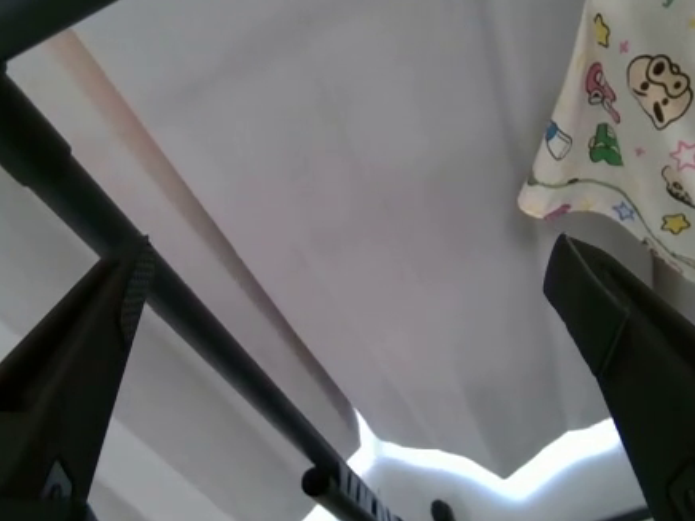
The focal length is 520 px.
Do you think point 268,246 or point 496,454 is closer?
point 268,246

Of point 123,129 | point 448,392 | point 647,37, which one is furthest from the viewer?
point 448,392

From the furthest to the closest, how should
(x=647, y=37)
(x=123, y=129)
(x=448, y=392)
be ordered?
(x=448, y=392) → (x=123, y=129) → (x=647, y=37)

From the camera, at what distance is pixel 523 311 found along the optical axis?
827 millimetres

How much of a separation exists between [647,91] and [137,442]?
0.85 meters

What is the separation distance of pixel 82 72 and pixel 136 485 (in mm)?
752

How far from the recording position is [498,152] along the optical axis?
0.61 meters

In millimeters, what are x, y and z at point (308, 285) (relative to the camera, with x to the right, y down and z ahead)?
(-54, 36, 712)

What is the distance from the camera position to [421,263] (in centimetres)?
71.3

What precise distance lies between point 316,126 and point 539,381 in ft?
2.25

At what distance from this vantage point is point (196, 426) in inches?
34.45

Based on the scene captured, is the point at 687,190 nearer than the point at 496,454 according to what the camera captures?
Yes

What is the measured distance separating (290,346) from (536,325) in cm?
39.8

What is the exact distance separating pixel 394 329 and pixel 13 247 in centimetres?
52.7

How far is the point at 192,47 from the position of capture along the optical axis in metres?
0.47

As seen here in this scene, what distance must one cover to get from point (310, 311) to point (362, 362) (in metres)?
0.16

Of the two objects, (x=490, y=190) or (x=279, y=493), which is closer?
(x=490, y=190)

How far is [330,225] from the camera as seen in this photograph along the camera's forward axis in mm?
647

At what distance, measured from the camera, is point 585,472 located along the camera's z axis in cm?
104.6

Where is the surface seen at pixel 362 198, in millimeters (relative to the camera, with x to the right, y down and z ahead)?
(18, -73, 626)

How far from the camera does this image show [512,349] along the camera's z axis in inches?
35.19

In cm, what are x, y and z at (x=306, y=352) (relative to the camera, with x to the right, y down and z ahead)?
(-6.6, 15.2, 84.2)

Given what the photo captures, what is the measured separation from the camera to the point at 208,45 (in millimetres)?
476
